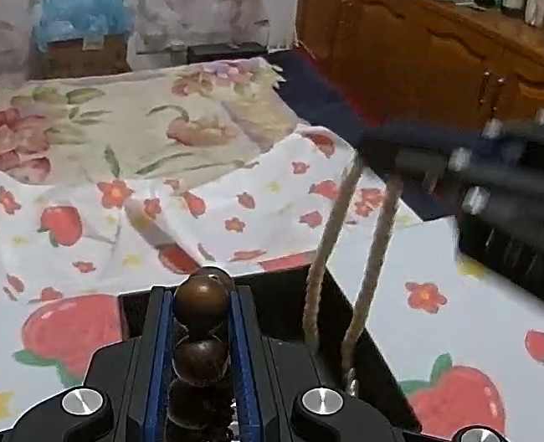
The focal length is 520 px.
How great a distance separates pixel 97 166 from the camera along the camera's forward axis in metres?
0.974

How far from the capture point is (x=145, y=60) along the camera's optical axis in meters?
2.012

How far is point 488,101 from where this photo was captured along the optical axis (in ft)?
4.699

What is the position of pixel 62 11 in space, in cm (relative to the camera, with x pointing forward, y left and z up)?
(171.6, 78.2, 79.1)

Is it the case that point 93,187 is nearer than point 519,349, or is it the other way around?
point 519,349

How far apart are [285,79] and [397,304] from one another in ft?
3.639

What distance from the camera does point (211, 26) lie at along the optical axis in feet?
6.686

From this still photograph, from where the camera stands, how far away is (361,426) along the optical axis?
7.6cm

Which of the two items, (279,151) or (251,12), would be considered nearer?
(279,151)

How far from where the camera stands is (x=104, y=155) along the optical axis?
3.312ft

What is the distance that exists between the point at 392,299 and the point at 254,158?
2.300 feet

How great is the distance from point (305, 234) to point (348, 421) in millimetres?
664

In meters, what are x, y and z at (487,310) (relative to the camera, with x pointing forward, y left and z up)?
(0.382, -0.173, -0.073)

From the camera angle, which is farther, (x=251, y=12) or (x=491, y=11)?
(x=251, y=12)

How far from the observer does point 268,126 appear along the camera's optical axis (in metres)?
1.180

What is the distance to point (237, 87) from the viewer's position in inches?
52.16

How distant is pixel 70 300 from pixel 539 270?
0.305 metres

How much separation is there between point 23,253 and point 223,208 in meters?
0.334

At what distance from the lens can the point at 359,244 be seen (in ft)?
1.405

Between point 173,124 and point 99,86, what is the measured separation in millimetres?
258

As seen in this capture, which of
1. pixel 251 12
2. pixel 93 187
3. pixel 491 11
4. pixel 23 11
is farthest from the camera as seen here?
pixel 251 12

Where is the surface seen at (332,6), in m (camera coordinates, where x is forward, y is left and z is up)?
(2.019, -0.273, 0.888)

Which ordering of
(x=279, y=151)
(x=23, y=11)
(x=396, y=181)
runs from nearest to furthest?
(x=396, y=181) < (x=279, y=151) < (x=23, y=11)
